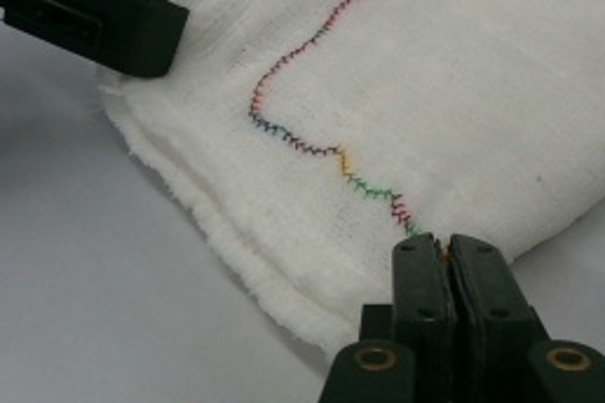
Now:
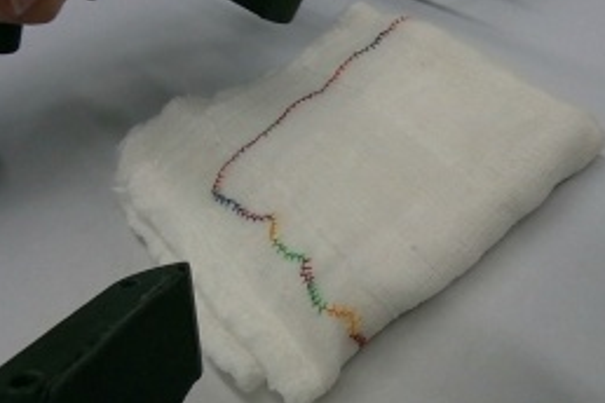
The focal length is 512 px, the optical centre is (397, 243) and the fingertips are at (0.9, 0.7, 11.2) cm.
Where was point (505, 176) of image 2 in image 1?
out of view
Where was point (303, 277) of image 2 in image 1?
[396, 217]
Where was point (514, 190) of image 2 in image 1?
out of view
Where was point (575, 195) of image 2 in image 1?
out of view
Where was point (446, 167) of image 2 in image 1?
[563, 83]
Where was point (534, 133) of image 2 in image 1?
out of view
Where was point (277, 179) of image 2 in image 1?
[340, 101]
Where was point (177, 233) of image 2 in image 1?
[211, 164]
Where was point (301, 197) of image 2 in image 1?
[376, 124]
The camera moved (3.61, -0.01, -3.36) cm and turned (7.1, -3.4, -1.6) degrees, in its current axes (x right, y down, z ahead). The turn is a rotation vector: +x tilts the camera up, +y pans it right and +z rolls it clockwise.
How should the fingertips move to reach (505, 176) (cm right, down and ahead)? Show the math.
Same point in image 1: out of view, so can't triangulate
Depth by eye ≈ 16.3 cm
Right of the camera = (x - centre x) * depth / focal length = (505 - 397) * 16.3 / 512 = 3.4 cm
Down from the camera = (y - centre y) * depth / focal length = (176 - 243) * 16.3 / 512 = -2.1 cm
Offset = (right, down, depth) - fingertips = (3.4, -2.1, 16.3) - (0.9, 0.7, 11.2) = (2.5, -2.8, 5.1) cm
Is that point where the fingertips would close? no
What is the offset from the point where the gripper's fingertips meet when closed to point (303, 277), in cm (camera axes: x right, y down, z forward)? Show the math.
Same point in image 1: (396, 217)
Lens distortion: small
With the camera's turn undone = (396, 217) rotated by (-7.1, 3.4, 1.6) degrees = (426, 281)
Parallax in x = 426 - 303 = 123 px
Pixels from centre = 426 - 397 = 29 px
Depth = (focal length * move right - pixels from centre * move ahead) / parallax = (512 * 3.61 - 29 * (-3.36)) / 123 = (1848.32 - (-97.44)) / 123 = 1945.76 / 123 = 15.8 cm
Right of the camera = (x - centre x) * depth / focal length = (303 - 397) * 15.8 / 512 = -2.9 cm
Down from the camera = (y - centre y) * depth / focal length = (277 - 243) * 15.8 / 512 = 1.0 cm
Offset = (right, down, depth) - fingertips = (-2.9, 1.0, 15.8) - (0.9, 0.7, 11.2) = (-3.8, 0.3, 4.6) cm
Is that point where the fingertips would close? no
